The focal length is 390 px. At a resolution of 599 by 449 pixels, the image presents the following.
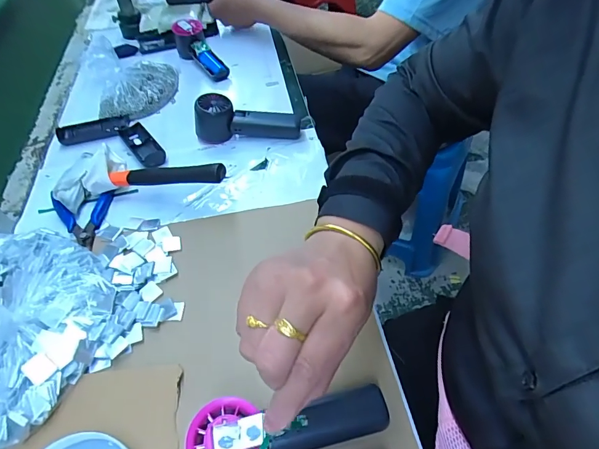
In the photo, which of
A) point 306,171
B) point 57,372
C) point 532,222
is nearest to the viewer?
point 532,222

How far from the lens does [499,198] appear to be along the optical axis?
23.9 cm

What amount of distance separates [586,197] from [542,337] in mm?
77

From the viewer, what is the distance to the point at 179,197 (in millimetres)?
520

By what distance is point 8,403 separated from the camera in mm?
327

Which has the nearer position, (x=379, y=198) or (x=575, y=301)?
(x=575, y=301)

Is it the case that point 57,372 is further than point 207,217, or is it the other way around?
point 207,217

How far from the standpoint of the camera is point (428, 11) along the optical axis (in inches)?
24.37

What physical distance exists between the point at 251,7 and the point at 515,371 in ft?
2.48

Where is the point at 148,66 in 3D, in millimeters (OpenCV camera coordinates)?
(-269, -281, 686)

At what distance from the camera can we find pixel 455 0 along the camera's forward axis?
2.021 feet

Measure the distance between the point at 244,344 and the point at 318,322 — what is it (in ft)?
0.17

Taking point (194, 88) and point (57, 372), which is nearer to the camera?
point (57, 372)

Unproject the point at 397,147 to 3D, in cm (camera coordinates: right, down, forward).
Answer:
(8.6, -6.8, 34.0)

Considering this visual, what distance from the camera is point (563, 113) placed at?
212 millimetres

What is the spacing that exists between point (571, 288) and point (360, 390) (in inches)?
7.25

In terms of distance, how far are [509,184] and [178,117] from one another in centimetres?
55.1

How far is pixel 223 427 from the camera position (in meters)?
0.30

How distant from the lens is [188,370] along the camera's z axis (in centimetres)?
37.5

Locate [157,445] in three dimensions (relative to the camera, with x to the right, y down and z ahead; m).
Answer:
(-0.121, 0.188, 0.329)

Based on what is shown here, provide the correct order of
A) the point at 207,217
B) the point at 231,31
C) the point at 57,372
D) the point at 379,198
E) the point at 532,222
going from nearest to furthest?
the point at 532,222 → the point at 379,198 → the point at 57,372 → the point at 207,217 → the point at 231,31

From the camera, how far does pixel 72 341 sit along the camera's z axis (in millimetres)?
363

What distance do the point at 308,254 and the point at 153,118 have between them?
48.5 cm
